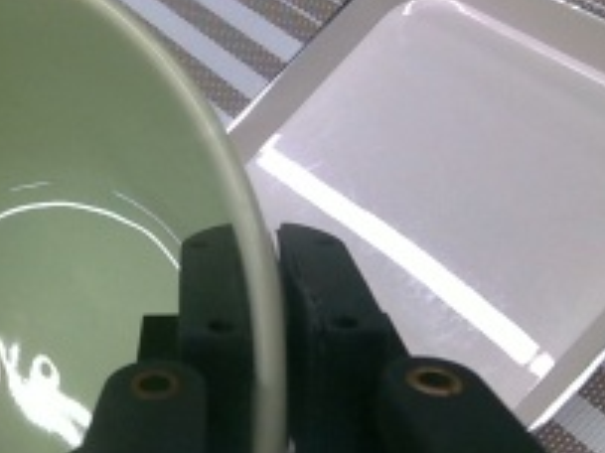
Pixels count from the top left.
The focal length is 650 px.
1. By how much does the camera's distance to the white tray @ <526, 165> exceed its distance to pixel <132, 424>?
18 centimeters
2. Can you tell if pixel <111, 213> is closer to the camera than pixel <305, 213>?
Yes
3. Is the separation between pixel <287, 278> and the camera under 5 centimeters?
No
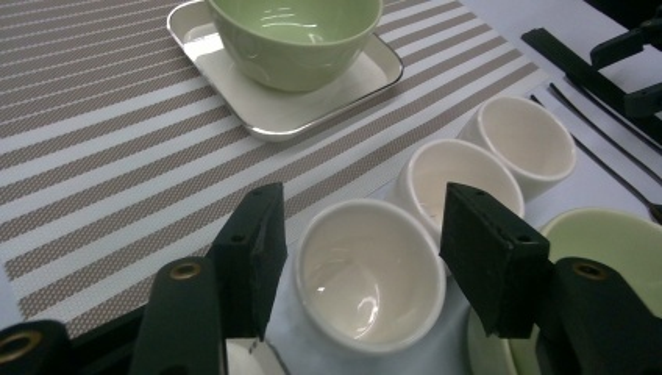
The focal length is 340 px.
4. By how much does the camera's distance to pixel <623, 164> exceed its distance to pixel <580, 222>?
15 centimeters
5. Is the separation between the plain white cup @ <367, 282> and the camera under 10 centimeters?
No
